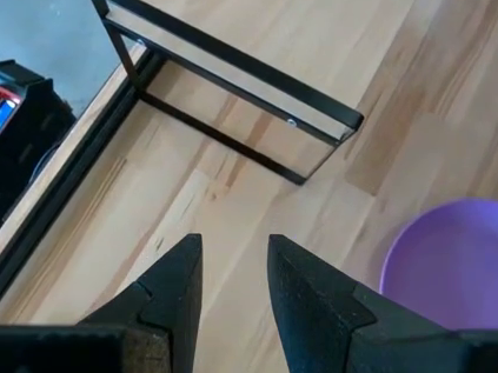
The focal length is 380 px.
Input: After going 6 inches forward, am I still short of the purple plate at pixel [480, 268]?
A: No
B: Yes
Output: B
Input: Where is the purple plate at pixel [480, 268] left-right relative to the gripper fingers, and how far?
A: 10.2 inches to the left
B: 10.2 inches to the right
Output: B
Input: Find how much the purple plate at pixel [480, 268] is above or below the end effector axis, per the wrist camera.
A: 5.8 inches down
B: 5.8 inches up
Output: A
